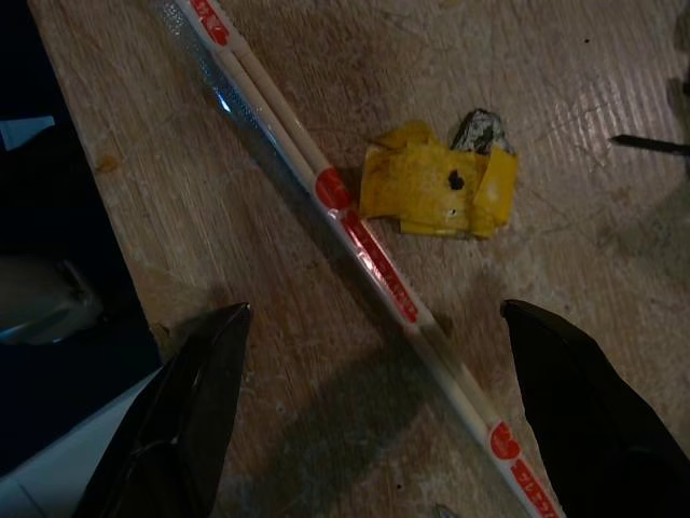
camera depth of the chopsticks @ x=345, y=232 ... 113 mm
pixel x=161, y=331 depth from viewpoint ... 116 mm
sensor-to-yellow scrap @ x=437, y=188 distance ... 114 mm
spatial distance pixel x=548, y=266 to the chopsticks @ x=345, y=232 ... 59 mm
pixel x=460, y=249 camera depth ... 121 mm
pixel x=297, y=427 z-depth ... 118 mm
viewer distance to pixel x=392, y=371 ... 120 mm
